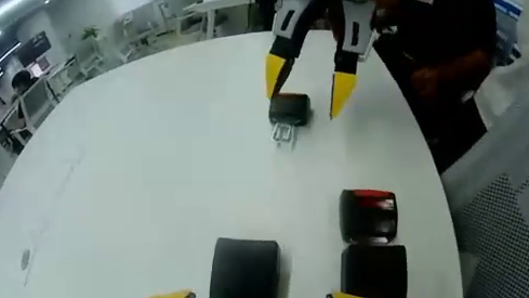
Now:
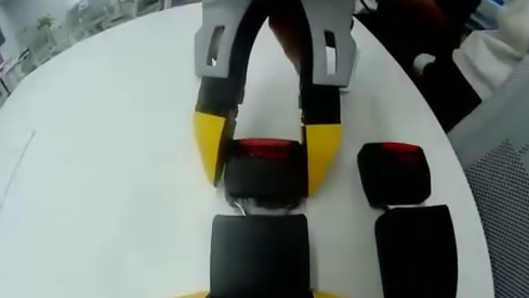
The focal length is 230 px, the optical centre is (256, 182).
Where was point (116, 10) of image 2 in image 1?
[160, 25]
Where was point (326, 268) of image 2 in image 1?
[299, 279]
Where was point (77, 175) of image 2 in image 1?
[126, 189]
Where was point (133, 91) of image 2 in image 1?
[174, 125]
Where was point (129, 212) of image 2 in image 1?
[165, 223]
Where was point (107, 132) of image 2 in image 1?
[152, 158]
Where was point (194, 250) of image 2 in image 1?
[207, 255]
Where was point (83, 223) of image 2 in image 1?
[129, 227]
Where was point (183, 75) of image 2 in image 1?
[215, 114]
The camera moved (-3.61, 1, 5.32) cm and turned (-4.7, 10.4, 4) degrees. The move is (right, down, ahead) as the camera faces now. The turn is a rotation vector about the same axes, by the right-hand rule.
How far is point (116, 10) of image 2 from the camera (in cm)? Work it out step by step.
In image 1: (160, 25)
Lens distortion: too large to triangulate
Depth: about 198.8 cm
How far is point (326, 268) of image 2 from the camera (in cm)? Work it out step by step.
In image 1: (299, 279)
Lens distortion: too large to triangulate
Depth: about 13.4 cm
